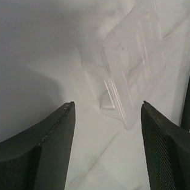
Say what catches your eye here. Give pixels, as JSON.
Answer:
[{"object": "clear lid", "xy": [132, 67]}]

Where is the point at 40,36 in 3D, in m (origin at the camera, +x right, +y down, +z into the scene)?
(-0.030, -0.033, 0.132)

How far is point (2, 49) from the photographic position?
0.12 m

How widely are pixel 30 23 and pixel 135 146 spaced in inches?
7.35

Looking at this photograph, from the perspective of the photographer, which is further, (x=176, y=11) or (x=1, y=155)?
(x=176, y=11)

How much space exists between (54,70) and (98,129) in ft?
0.24

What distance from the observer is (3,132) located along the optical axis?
0.415ft

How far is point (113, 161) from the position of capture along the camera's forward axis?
22.9 centimetres

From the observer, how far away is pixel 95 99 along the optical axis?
186 millimetres

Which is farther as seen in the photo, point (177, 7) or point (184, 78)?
point (184, 78)

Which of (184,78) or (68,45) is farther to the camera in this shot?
(184,78)

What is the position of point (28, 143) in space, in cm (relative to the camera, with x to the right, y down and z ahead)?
(-2.3, 1.7, 8.6)

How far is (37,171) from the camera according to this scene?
0.248ft

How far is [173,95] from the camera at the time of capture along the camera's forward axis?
342 millimetres

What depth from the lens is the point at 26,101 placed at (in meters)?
0.13

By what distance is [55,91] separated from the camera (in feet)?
0.49

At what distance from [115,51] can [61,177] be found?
10.4cm
